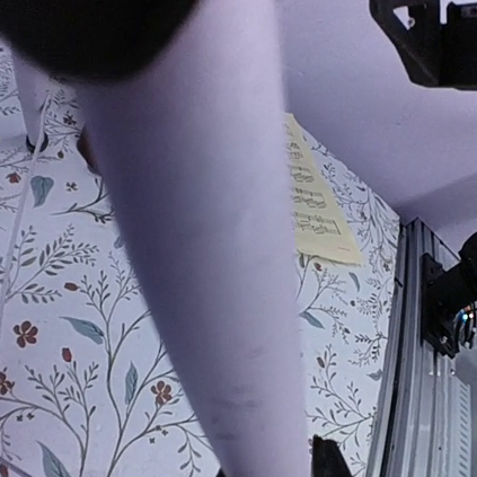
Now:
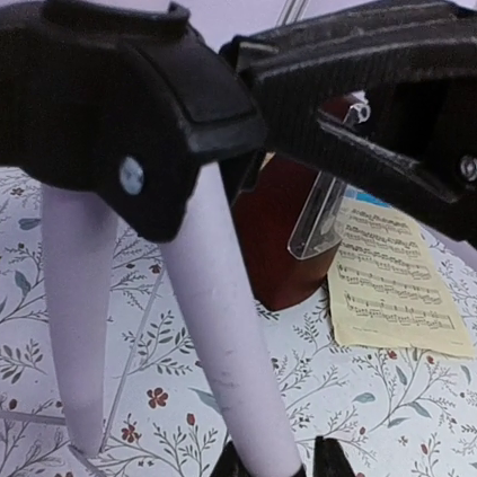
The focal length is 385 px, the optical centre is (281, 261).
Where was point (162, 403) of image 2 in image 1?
[32, 339]
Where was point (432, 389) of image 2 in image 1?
[322, 298]
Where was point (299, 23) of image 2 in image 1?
moved
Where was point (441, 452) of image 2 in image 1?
[338, 365]
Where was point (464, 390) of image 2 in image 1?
[354, 298]
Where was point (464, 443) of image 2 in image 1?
[359, 354]
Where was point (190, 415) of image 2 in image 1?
[65, 350]
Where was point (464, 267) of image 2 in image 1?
[346, 172]
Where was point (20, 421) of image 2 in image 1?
out of view
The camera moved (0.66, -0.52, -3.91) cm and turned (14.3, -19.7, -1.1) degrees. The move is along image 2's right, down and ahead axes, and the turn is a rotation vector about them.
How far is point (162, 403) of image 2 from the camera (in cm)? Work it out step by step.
Match in image 1: (32, 339)
Lens distortion: too large to triangulate
Depth ~ 25.9 cm
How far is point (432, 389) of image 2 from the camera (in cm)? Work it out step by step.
Match in image 1: (322, 298)
Lens distortion: too large to triangulate
Depth ~ 37.4 cm
